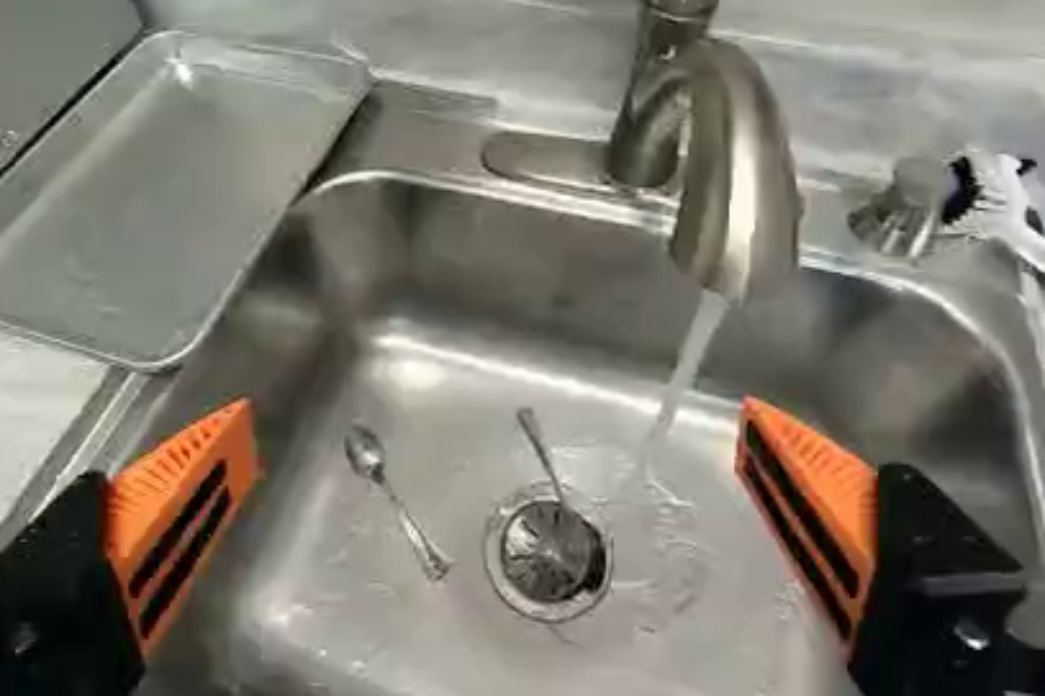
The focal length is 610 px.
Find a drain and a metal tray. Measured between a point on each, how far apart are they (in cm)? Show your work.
Drain: at (545, 550), depth ≈ 54.7 cm
Metal tray: at (111, 247), depth ≈ 47.2 cm
Offset across the image ≈ 43.6 cm
Depth offset = 54.7 − 47.2 = 7.5 cm
Straight-line distance = √(offset across the image² + depth offset²) = √(43.6² + 7.5²) = 44.2 cm
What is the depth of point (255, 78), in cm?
58.6
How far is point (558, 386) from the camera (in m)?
0.61
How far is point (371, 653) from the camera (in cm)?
49.7
